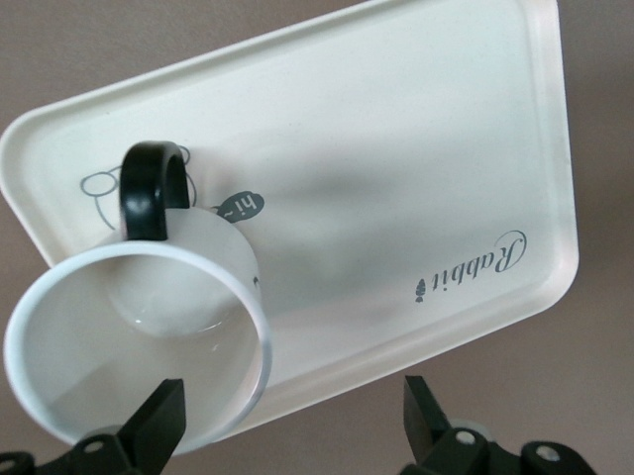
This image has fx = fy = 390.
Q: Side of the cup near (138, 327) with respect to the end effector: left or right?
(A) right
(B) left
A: (B)
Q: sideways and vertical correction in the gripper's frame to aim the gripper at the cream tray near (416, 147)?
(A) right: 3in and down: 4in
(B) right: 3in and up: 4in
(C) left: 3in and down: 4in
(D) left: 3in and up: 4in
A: (B)
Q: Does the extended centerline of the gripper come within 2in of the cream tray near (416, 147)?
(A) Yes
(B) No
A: (B)
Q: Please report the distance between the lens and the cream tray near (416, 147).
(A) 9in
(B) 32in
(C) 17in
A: (A)
